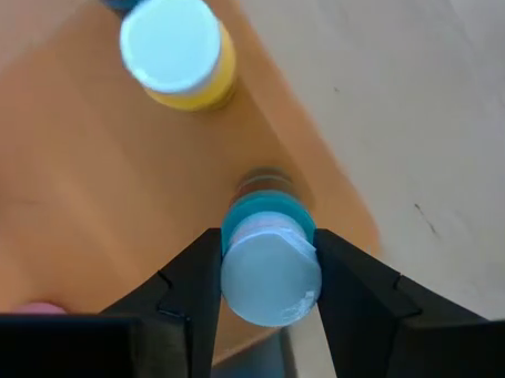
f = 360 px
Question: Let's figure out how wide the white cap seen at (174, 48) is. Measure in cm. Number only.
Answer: 2.6

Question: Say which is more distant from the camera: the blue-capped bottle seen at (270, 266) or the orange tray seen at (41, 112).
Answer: orange tray

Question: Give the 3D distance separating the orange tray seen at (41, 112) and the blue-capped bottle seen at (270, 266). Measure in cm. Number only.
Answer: 17.0

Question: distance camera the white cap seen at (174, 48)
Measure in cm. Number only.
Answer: 9.4

